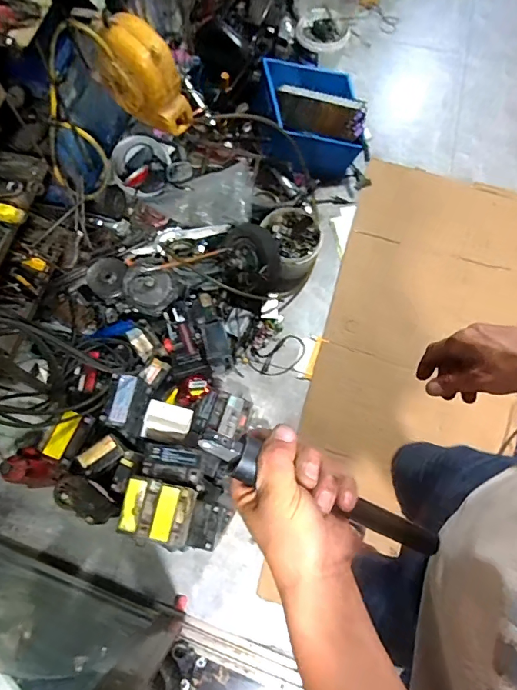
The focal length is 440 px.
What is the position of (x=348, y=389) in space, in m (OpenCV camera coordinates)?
(0.292, 0.147, 1.439)

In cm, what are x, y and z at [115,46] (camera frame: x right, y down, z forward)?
(-36.8, -76.6, 117.8)

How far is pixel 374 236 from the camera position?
5.409 feet

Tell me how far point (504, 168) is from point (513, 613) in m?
1.89

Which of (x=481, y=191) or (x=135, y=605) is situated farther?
(x=481, y=191)

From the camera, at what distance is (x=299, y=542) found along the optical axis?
1.044 feet

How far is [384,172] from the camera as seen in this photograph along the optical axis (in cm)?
174.1

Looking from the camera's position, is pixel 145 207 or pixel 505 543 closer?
pixel 505 543

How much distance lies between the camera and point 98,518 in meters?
1.08

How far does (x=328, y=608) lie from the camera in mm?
309

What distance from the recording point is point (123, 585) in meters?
1.22

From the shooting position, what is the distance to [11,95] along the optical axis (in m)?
1.17

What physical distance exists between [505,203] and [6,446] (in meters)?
1.94

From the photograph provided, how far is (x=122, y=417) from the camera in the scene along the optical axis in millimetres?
1167

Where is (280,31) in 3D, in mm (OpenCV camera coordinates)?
(86, -1234, 1817)

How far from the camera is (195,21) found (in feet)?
6.03

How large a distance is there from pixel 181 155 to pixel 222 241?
1.237 feet

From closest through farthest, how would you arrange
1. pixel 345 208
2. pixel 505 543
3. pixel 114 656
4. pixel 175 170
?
1. pixel 505 543
2. pixel 114 656
3. pixel 175 170
4. pixel 345 208

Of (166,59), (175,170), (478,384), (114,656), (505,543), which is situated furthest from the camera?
(175,170)

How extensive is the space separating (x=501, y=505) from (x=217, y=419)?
1.00m

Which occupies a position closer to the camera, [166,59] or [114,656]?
[114,656]

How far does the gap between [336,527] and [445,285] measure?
4.735 ft

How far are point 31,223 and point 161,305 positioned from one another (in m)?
0.43
